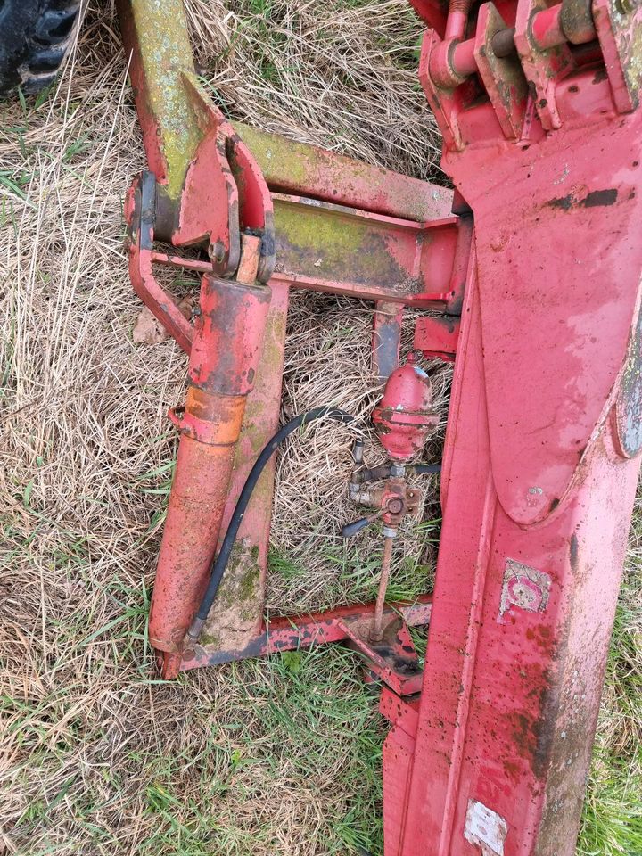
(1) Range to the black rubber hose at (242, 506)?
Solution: 1.29 m.
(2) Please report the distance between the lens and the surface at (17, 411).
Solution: 1.27 m.
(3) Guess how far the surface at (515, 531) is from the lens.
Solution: 1.03 m.
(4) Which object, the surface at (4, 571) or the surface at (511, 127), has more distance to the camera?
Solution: The surface at (4, 571).
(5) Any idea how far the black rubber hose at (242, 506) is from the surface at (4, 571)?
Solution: 0.43 m.
